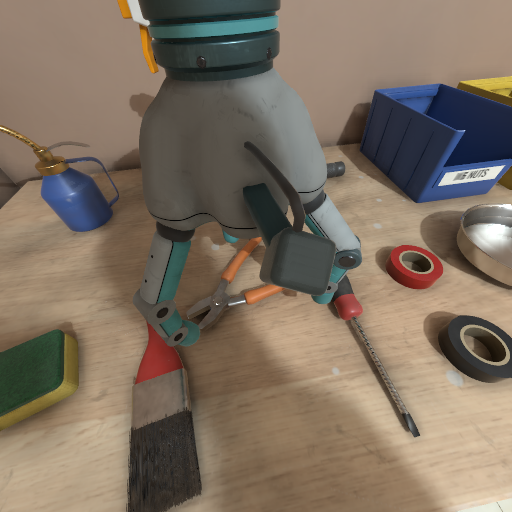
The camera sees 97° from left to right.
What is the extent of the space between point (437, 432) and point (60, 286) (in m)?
0.469

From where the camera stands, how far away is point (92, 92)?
43.8 cm

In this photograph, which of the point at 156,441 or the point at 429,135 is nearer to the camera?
the point at 156,441

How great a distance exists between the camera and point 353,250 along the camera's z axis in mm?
172

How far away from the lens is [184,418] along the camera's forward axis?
0.660ft

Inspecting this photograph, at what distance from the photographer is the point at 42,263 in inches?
13.96

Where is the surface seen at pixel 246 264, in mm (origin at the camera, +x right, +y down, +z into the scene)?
(-14, 13, 335)

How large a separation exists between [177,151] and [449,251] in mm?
396

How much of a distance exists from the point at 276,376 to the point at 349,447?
8.1 centimetres

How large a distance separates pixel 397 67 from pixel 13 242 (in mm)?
821

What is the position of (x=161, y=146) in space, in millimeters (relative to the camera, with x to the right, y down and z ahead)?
(-47, -55, 113)

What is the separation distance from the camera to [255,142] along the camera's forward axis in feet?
0.329

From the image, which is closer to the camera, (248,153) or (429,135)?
(248,153)

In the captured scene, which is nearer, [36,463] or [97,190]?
[36,463]

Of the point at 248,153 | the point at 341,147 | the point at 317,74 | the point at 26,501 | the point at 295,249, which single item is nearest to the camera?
the point at 295,249

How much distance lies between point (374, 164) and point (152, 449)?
600mm

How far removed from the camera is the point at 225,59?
90mm

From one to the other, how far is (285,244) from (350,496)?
0.229 metres

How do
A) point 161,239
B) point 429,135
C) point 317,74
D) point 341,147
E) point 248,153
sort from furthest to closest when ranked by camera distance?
point 341,147, point 317,74, point 429,135, point 161,239, point 248,153

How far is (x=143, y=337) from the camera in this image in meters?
0.268

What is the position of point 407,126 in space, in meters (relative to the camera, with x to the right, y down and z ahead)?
(0.266, -0.228, 0.398)

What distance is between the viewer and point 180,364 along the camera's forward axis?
235 mm

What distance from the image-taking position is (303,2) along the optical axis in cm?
39.3
